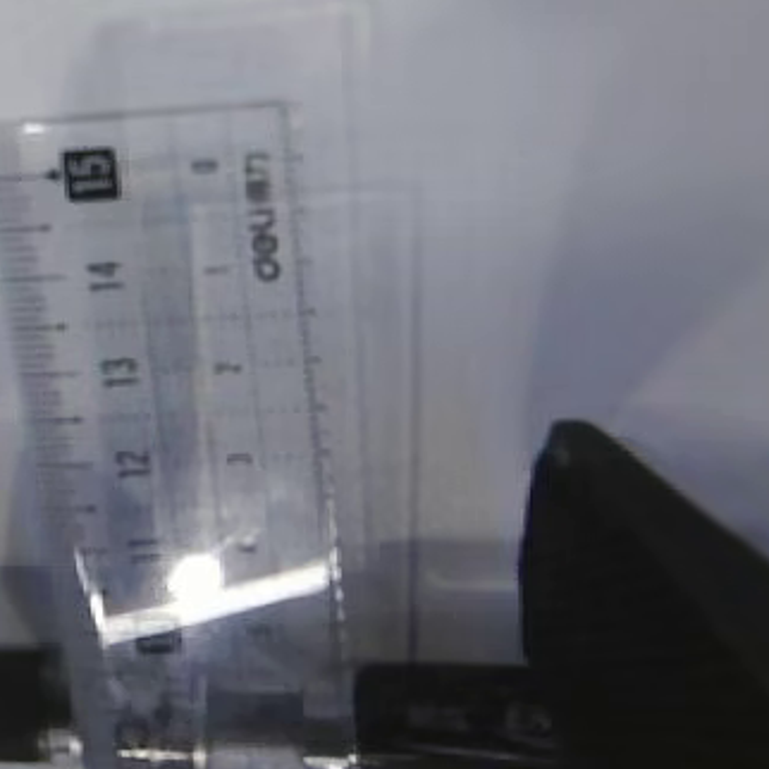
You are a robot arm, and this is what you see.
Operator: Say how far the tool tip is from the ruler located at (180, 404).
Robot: Approximately 0.4in
